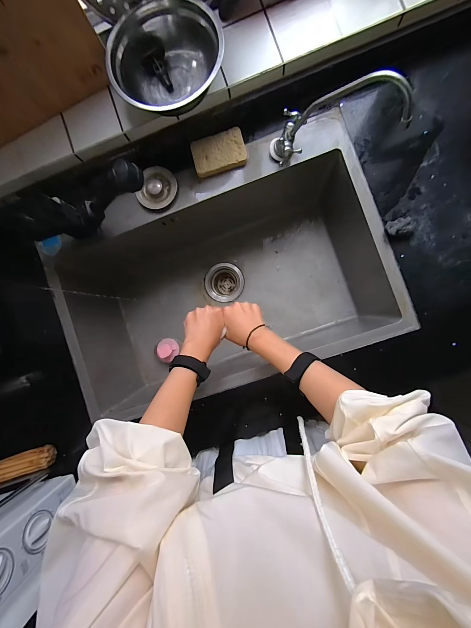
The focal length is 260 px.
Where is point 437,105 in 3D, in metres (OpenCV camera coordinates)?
(0.375, -0.386, 0.484)

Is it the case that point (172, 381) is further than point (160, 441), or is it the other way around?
point (172, 381)

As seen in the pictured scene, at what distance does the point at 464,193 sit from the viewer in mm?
481

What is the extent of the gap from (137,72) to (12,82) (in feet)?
0.641

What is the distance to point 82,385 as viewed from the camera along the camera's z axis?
0.556 metres

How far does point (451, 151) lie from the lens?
18.94 inches

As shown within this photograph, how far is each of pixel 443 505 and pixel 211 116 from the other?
633 mm

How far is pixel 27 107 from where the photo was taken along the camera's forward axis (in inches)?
17.79

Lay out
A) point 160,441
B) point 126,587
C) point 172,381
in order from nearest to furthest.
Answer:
point 126,587 < point 160,441 < point 172,381

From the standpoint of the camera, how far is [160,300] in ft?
2.493

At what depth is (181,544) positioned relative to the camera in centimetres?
22.4

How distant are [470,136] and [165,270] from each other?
716 mm

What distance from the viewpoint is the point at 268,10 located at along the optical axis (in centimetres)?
44.5

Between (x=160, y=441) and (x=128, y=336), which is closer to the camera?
(x=160, y=441)

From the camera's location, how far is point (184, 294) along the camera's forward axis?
30.03 inches

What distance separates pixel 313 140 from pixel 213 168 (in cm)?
20.3

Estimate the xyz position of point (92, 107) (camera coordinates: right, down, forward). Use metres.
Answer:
(-0.265, -0.381, 0.483)

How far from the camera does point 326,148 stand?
50.8 cm

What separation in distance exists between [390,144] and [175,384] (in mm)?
577

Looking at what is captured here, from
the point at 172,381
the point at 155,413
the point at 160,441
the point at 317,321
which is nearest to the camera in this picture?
the point at 160,441

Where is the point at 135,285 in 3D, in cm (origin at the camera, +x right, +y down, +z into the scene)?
(-28.2, -8.1, 73.5)

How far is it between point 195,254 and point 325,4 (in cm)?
53.3

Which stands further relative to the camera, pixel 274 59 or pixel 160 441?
pixel 274 59
